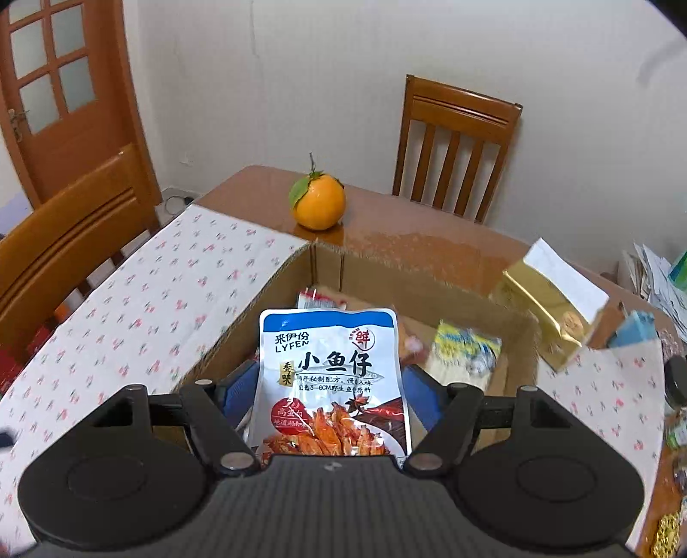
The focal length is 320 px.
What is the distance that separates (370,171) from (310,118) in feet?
1.096

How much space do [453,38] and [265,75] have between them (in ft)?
2.526

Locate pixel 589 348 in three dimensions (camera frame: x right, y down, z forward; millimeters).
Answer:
(353, 74, 328)

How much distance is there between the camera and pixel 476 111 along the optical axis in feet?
2.681

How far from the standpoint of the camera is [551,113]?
2.411 ft

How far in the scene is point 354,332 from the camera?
0.504ft

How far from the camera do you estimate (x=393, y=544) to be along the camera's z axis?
0.119 ft

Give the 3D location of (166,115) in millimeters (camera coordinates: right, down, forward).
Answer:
(-961, -1038, 1457)

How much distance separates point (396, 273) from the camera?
0.318 metres

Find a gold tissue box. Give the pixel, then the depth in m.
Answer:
(554,326), 0.290 m

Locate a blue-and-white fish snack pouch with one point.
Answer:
(329,378)

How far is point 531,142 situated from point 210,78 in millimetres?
1405

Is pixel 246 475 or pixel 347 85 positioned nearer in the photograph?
pixel 246 475

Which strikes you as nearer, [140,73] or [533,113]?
[533,113]

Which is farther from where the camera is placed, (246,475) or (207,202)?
(207,202)

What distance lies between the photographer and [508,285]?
33.7 cm

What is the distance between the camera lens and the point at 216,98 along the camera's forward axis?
1.268m

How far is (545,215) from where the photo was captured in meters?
0.987

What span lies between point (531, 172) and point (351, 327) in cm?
112.2
